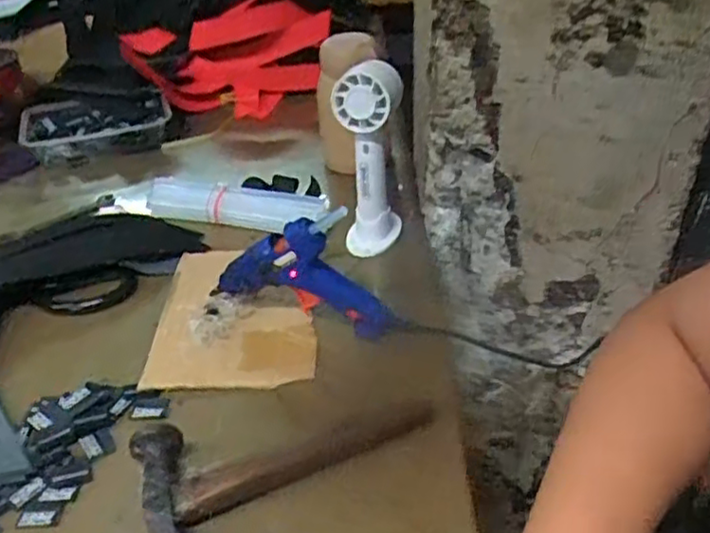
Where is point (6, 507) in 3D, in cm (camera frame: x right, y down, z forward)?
(-21.6, 15.0, 42.1)

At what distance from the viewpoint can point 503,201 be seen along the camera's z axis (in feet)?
1.83

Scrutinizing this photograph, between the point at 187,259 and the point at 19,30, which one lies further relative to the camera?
the point at 19,30

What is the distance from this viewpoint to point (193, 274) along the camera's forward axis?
604 mm

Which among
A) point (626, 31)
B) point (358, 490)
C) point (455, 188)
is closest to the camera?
point (358, 490)

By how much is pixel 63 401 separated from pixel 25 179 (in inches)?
16.23

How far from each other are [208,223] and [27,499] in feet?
1.02

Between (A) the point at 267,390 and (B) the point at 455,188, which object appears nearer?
(A) the point at 267,390

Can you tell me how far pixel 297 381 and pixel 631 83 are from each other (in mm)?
327

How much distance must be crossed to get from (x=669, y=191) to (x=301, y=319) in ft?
1.04

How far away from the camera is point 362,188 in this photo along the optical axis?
62.4cm

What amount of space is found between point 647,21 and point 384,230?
0.28 m

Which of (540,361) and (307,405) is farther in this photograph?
(540,361)

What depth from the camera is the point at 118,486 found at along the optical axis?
17.22 inches

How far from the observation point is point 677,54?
475 mm

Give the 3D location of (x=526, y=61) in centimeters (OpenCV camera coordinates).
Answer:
(12.3, -14.7, 48.5)

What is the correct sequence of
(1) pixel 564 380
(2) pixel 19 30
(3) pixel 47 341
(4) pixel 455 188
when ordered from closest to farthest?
(3) pixel 47 341, (4) pixel 455 188, (1) pixel 564 380, (2) pixel 19 30

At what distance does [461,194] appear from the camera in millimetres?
611

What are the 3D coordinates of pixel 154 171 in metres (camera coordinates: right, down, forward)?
(-0.242, -0.115, 0.822)

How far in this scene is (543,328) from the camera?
0.64 metres

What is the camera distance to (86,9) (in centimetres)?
101.6

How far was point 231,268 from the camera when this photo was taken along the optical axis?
536 millimetres

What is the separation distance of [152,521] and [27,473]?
107 millimetres
